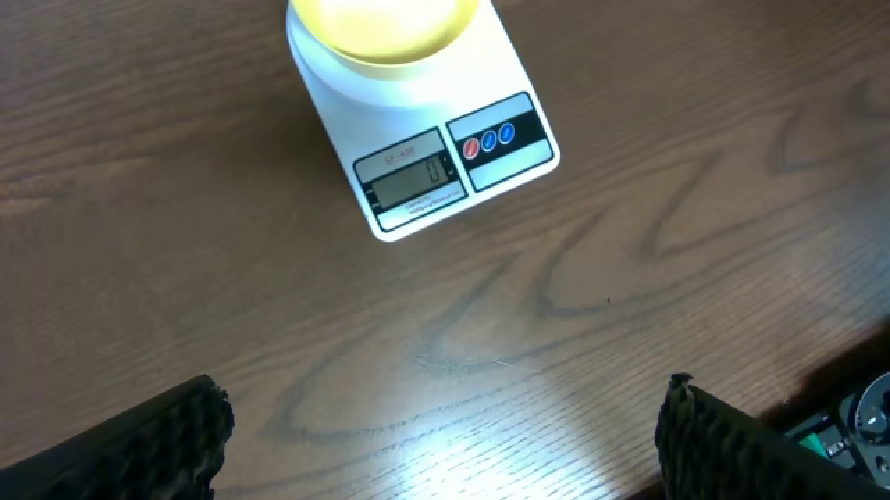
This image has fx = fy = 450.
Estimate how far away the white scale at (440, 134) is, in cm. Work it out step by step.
Real size: about 14.9 cm
Edge pixels: (328, 131), (511, 48)
Size in the image = sqrt((511 - 328)^2 + (131 - 48)^2) = 201 px
Depth = focal length * real size / size in the image = 450 * 14.9 / 201 = 33.4 cm
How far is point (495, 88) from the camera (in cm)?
33.2
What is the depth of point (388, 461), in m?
0.318
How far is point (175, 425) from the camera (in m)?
0.078
